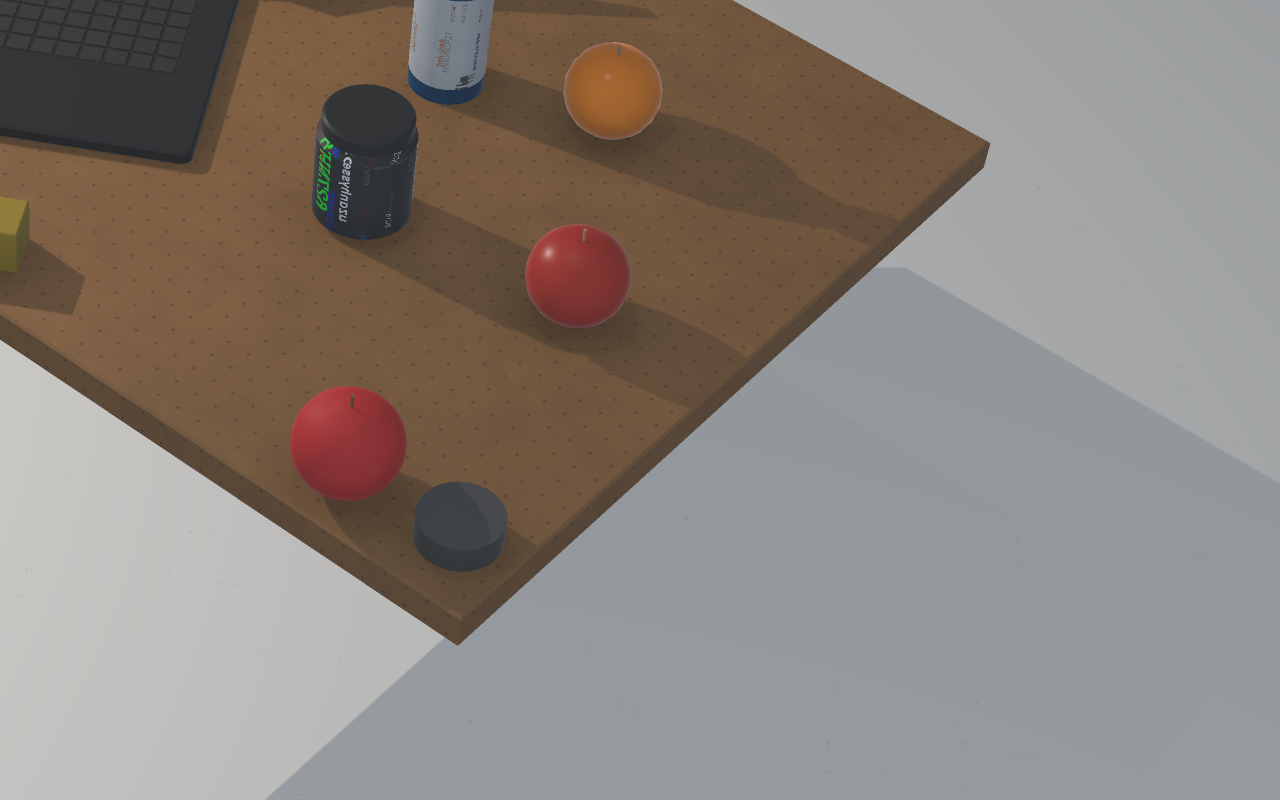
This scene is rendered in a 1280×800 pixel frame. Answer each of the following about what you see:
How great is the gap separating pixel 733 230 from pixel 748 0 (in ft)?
4.711

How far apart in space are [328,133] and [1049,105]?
5.307 ft

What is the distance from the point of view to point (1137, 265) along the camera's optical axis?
11.419 ft

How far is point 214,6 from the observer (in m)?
2.434

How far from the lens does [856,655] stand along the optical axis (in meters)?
3.015

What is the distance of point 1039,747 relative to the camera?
2962 mm

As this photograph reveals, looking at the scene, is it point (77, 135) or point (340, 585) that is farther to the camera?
point (340, 585)

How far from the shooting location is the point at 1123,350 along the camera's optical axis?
337.7 cm

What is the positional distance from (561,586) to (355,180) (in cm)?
87.6

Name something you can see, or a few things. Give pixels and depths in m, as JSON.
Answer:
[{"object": "cylinder", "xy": [460, 526], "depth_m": 2.064}]

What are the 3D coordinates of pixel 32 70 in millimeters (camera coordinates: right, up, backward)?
(-467, 253, -2351)

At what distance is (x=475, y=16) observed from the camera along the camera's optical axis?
2.349 m

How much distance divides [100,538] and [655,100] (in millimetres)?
904

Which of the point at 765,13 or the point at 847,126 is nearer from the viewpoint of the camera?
the point at 847,126

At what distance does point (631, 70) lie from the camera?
235.5cm

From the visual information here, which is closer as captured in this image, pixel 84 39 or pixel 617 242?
pixel 617 242

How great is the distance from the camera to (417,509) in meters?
2.070

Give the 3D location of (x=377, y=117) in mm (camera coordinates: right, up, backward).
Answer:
(-192, 206, -2233)
